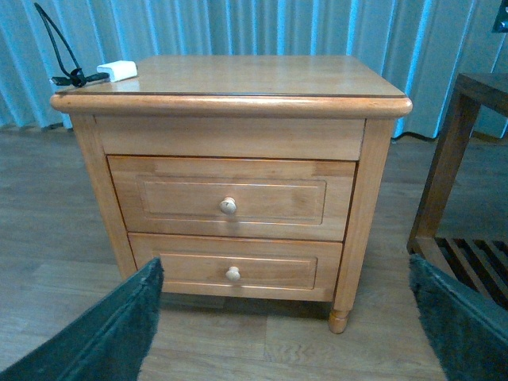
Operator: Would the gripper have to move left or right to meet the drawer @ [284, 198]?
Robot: Right
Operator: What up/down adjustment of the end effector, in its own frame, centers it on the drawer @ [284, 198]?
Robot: Down 0.181 metres
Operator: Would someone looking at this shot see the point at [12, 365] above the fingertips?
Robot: No
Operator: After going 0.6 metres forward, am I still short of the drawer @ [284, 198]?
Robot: No
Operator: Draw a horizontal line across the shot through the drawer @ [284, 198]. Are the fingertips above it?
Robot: No
